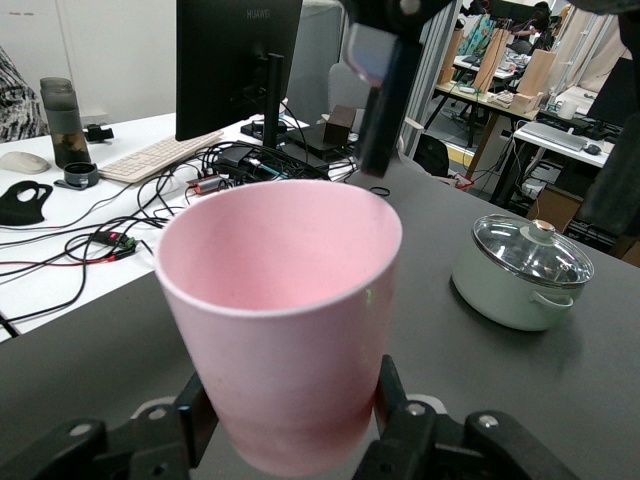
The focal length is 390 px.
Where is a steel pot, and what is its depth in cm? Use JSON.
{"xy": [521, 272], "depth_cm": 69.5}
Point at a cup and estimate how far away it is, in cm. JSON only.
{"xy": [274, 270], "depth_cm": 15.5}
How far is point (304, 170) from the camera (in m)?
1.117
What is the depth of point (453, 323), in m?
0.764
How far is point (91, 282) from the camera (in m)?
0.699
